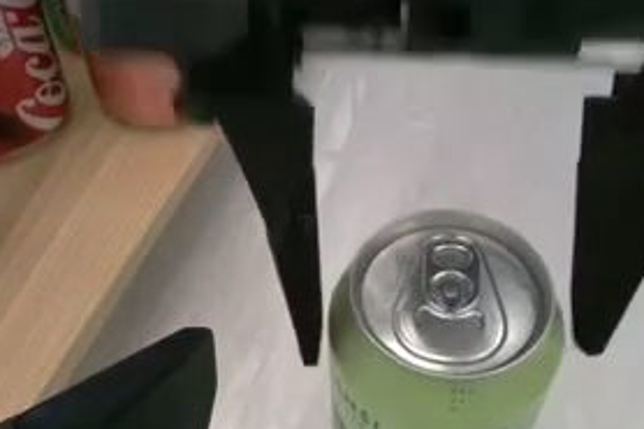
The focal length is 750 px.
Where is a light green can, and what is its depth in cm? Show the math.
Location: (443, 400)
Endpoints: (330, 381), (552, 381)
Apparent size = 552 - 330 = 222 px
Actual size: about 5.7 cm
Distance = focal length * actual size / apparent size = 750 * 5.7 / 222 = 19.3 cm
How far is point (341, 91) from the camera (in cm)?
43.5
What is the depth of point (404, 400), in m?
0.18
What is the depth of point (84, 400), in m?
0.08
